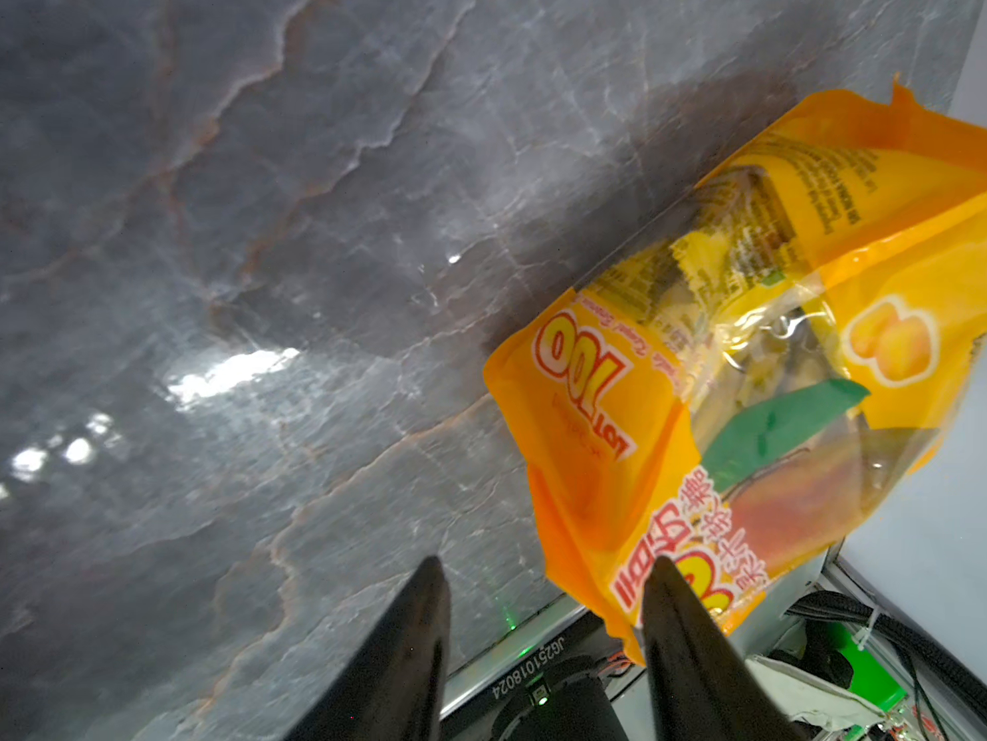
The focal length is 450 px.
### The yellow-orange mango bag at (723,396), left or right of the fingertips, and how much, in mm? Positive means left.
-45

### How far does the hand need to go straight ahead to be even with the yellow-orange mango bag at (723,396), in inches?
1.3

